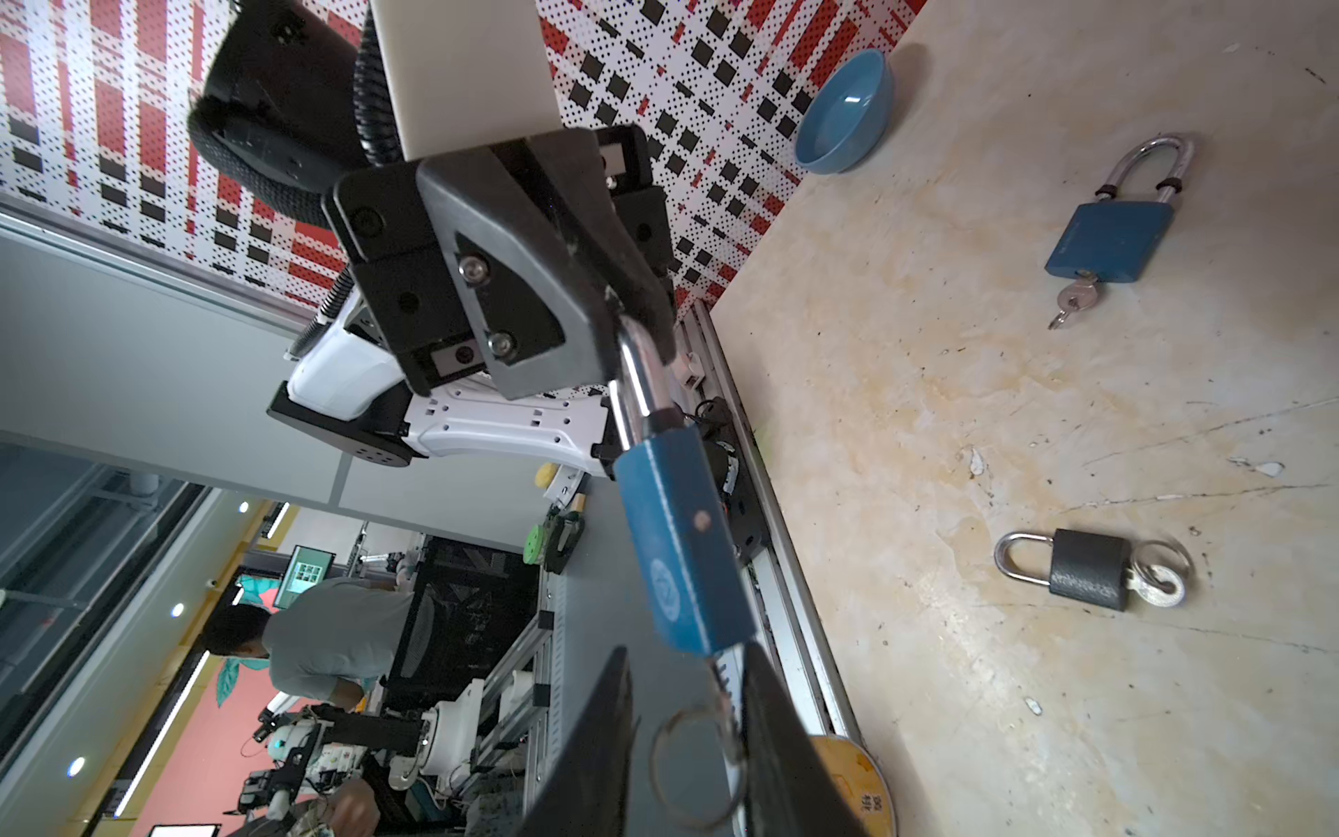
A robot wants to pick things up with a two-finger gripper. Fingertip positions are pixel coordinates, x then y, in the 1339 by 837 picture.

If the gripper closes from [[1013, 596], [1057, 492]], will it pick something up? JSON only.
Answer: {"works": false, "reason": "misses"}

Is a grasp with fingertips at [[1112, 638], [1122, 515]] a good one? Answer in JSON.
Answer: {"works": true}

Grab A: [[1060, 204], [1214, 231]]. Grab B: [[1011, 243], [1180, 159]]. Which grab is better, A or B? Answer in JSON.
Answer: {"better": "A", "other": "slips"}

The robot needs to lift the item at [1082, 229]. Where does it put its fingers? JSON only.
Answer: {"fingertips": [[1061, 227], [1197, 227]]}

